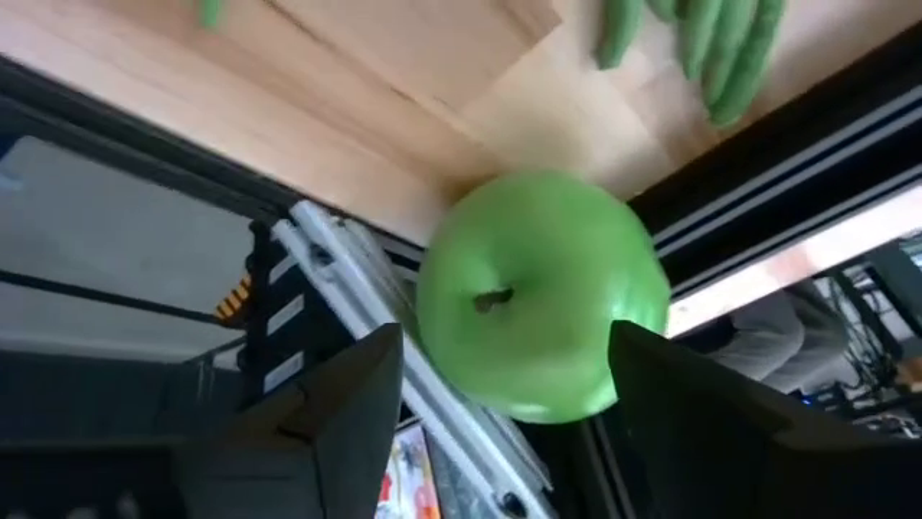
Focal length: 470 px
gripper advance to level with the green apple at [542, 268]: 1.1 inches
